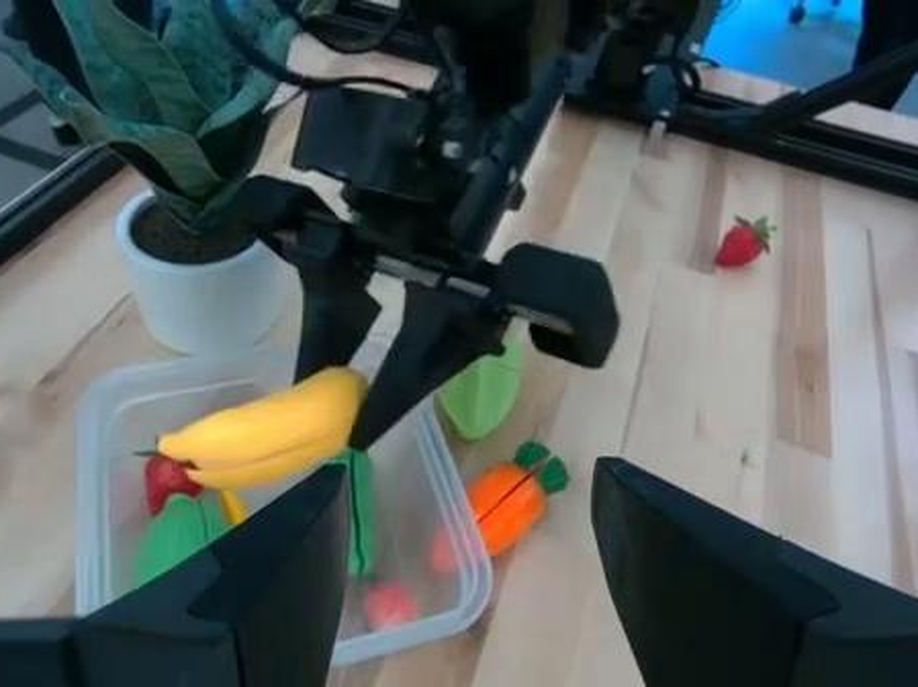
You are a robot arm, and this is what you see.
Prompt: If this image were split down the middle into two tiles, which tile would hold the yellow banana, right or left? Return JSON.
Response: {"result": "left"}

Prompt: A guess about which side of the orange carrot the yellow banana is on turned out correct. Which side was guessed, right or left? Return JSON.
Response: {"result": "left"}

